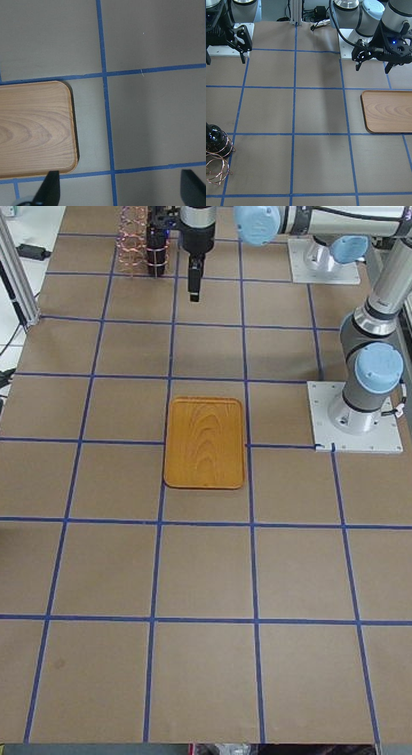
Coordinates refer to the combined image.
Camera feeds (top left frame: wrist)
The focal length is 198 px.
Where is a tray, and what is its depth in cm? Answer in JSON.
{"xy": [16, 128], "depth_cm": 47.3}
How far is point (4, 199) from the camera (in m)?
0.499
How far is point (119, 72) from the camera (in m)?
0.461
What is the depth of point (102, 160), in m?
0.489
